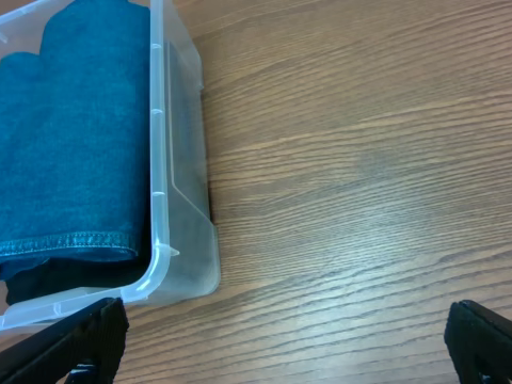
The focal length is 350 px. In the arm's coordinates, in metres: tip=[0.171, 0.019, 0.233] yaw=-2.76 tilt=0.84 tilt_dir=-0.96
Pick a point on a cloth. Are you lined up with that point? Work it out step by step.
Cloth: at (48, 192)
Spot straight below the gripper: (351, 326)
Gap right in the picture: about -0.240 m
Gap up in the picture: about 0.103 m
Picture right, in the arm's axes = (cos(yaw), sin(yaw)) = (cos(-2.76), sin(-2.76)) = (-0.928, -0.372)
Picture up, in the arm's axes = (-sin(yaw), cos(yaw)) = (0.372, -0.928)
Move = gap right * picture right + gap up * picture up = -0.240 * (-0.928, -0.372) + 0.103 * (0.372, -0.928) = (0.261, -0.006) m
New position = tip + move = (0.171, 0.019) + (0.261, -0.006) = (0.432, 0.013) m
Distance to move = sqrt(0.261^2 + (-0.006)^2) = 0.261 m
Lined up (within 0.02 m)? 0.261 >= 0.02, so no
